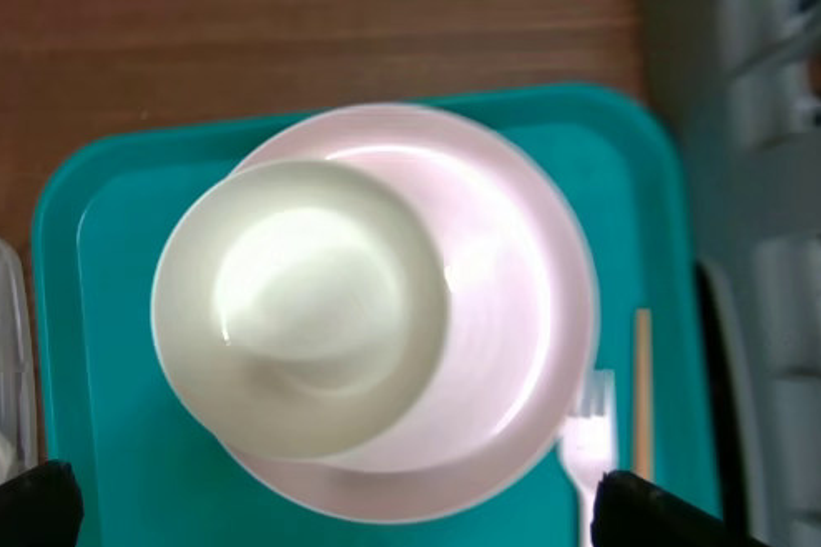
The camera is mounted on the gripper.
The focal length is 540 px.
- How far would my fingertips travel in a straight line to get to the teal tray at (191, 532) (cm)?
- 19.8cm.
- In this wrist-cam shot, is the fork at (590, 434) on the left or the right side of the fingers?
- Right.
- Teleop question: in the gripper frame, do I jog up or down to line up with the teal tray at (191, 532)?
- Down.
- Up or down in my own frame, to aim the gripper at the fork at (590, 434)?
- Down.
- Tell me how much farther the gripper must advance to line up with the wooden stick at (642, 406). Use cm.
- 13.2cm.
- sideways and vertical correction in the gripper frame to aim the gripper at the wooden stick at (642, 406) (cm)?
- Right 14.1cm, down 8.1cm.
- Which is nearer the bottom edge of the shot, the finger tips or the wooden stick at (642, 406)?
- The finger tips.
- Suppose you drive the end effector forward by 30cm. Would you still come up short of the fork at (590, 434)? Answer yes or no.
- No.
